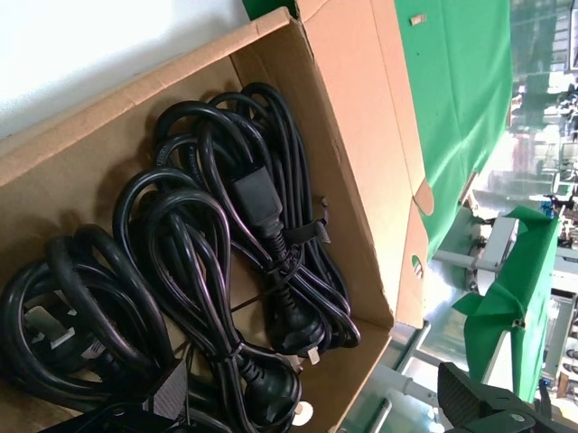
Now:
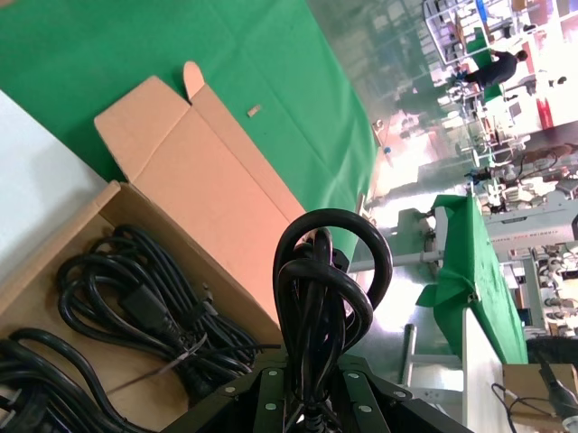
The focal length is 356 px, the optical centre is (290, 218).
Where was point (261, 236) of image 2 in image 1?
[382, 173]
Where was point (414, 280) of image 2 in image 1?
[446, 281]
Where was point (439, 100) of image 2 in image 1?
[545, 108]
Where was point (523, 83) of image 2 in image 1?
out of view
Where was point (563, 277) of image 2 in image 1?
out of view
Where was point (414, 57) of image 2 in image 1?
[539, 50]
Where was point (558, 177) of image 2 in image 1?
out of view
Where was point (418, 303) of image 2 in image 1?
[454, 306]
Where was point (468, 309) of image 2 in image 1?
[508, 333]
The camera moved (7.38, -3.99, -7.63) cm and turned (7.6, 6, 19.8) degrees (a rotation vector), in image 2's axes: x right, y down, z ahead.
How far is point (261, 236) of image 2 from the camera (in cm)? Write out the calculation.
Match in image 1: (382, 173)
Lens distortion: small
Without the rotation = (382, 173) rotated by (-7.6, -6, -19.8) degrees = (331, 199)
Shift in x = 331 - 261 = 70 px
Pixels from centre = 331 - 290 = 41 px
Depth = (focal length * move right - pixels from centre * move ahead) / shift = (356 * 7.38 - 41 * (-7.63)) / 70 = (2627.28 - (-312.83)) / 70 = 2940.11 / 70 = 42.0 cm
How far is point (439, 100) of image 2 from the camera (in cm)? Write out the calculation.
Match in image 1: (545, 108)
Lens distortion: small
Without the rotation = (545, 108) rotated by (-7.6, -6, -19.8) degrees = (445, 97)
Shift in x = 445 - 439 = 6 px, too small to triangulate
Estimated depth ~ 516.3 cm
